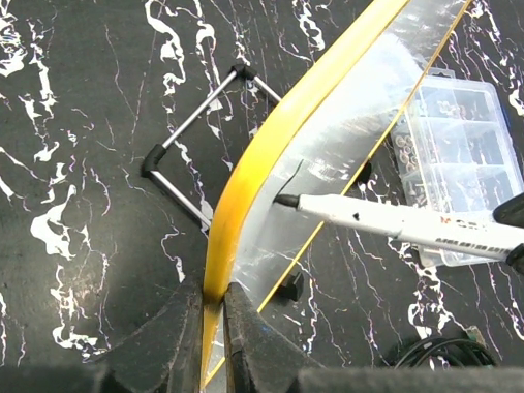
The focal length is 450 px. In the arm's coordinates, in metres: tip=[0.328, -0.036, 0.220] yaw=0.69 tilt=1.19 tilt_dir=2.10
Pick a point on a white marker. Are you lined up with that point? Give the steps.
White marker: at (420, 227)
Spot straight below the gripper: (111, 330)
Error right in the picture ~ 0.040 m
Error up in the picture ~ 0.011 m
Picture right, in the arm's axes = (cos(yaw), sin(yaw)) = (cos(0.69), sin(0.69)) = (0.771, 0.637)
Picture up, in the arm's axes = (-sin(yaw), cos(yaw)) = (-0.637, 0.771)
Move = error right * picture right + error up * picture up = 0.040 * (0.771, 0.637) + 0.011 * (-0.637, 0.771) = (0.024, 0.034) m
Target = tip + move = (0.328, -0.036) + (0.024, 0.034) = (0.352, -0.002) m
Distance to move = sqrt(0.024**2 + 0.034**2) = 0.042 m
Lined up (within 0.02 m)? 0.042 >= 0.02, so no
